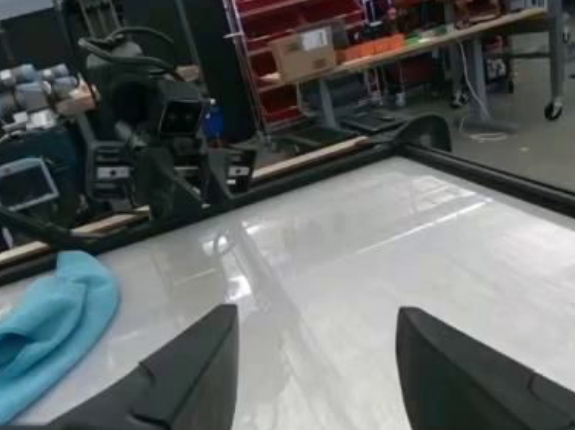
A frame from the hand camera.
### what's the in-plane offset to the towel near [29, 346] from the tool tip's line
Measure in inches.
9.3in left; 7.8in down

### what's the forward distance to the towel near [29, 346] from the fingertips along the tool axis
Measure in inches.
11.5in

